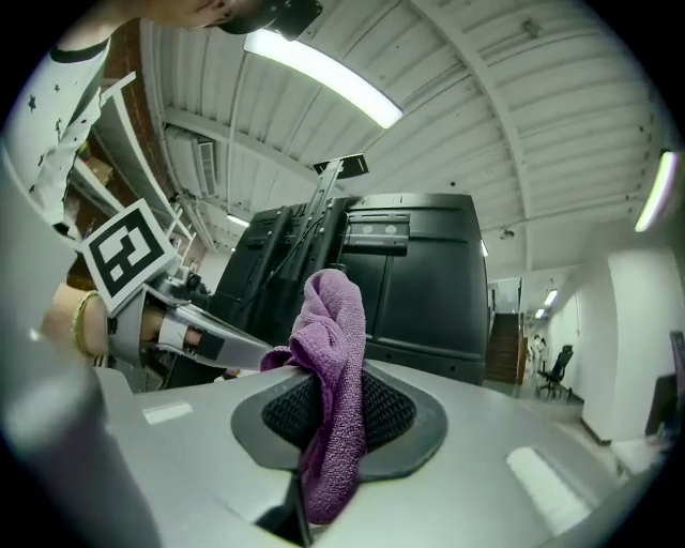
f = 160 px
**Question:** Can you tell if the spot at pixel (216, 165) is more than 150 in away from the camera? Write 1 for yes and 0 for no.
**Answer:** 0

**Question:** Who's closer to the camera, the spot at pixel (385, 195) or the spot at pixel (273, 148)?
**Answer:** spot at pixel (385, 195)

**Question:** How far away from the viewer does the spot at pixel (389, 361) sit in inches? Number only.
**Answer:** 14.0

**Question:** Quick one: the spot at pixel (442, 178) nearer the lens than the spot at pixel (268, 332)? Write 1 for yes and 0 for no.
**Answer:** 0

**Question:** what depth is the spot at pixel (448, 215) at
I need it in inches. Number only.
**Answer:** 18.8

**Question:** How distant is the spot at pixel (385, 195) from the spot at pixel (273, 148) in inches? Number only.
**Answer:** 74.4

